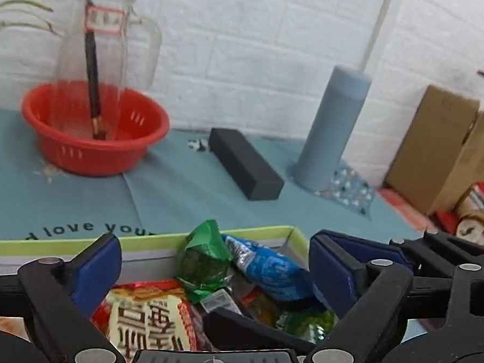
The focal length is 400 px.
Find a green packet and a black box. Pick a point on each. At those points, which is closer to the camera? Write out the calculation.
Green packet: pixel (205, 260), depth ≈ 26.3 cm
Black box: pixel (246, 163), depth ≈ 55.3 cm
Compare the depths: 26.3 < 55.3
Answer: green packet
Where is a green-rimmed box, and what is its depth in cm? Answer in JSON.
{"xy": [5, 244], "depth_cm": 22.7}
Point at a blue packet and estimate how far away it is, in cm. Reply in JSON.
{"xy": [267, 268], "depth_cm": 27.0}
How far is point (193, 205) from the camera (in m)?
0.479
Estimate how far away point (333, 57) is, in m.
0.691
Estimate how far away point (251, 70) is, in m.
0.650
